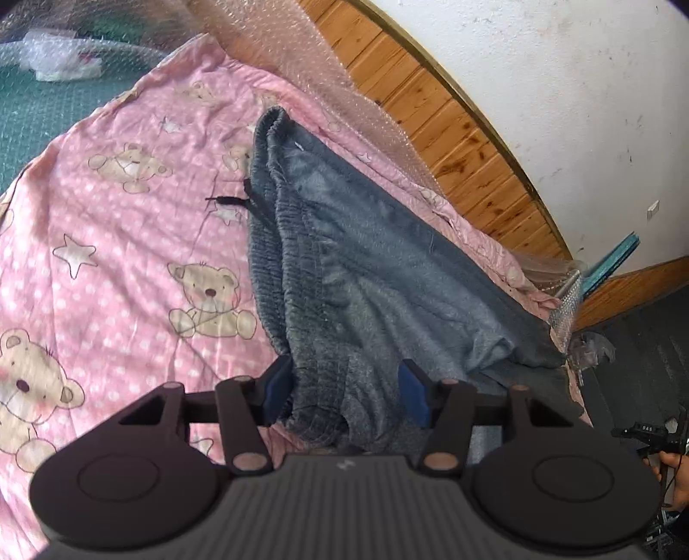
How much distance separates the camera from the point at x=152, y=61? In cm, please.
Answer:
26.8 cm
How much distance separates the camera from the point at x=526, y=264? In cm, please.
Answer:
94.3 cm
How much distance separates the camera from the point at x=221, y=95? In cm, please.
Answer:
35.4 cm
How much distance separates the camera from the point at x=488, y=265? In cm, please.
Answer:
79.2 cm
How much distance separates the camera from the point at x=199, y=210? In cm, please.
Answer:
22.6 cm
